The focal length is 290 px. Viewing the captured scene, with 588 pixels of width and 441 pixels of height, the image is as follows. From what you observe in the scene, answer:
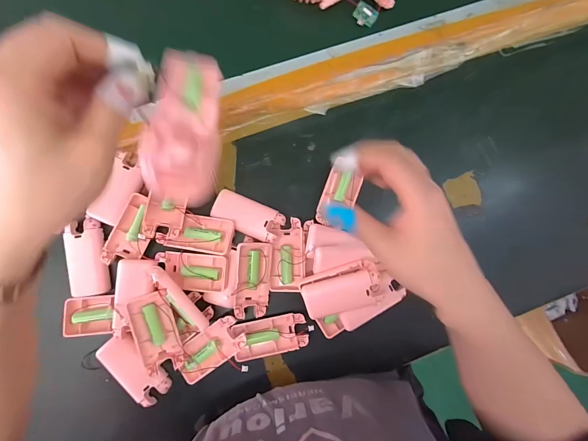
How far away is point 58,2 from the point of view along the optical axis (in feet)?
1.515

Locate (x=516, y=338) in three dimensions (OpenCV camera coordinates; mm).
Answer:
(173, 91, 226)

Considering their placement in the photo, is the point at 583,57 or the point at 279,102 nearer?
the point at 279,102

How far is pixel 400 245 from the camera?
0.691 feet

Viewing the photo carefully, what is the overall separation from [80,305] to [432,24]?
23.61 inches

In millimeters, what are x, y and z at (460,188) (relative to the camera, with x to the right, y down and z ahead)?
(237, -46, 416)

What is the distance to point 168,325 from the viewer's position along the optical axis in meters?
0.351

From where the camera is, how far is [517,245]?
64.7 cm

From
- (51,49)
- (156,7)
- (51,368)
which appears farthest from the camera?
(156,7)

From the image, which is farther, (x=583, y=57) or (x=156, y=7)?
(x=583, y=57)

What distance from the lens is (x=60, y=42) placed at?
142 mm

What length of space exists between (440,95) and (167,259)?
44.8cm

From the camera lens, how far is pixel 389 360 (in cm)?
39.6

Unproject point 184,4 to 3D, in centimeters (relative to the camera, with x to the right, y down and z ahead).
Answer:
(-19.8, -38.9, 52.6)

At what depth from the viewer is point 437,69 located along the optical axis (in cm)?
43.1

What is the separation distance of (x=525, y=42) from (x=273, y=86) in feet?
1.270

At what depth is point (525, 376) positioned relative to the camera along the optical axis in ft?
0.735

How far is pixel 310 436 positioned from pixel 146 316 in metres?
0.219

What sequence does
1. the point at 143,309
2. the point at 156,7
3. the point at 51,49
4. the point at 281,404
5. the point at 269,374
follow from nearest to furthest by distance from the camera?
the point at 51,49
the point at 281,404
the point at 143,309
the point at 269,374
the point at 156,7

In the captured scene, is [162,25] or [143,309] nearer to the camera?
[143,309]

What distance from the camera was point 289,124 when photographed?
41.3cm

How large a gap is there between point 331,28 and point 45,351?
0.621 m

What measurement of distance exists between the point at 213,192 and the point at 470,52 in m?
0.427
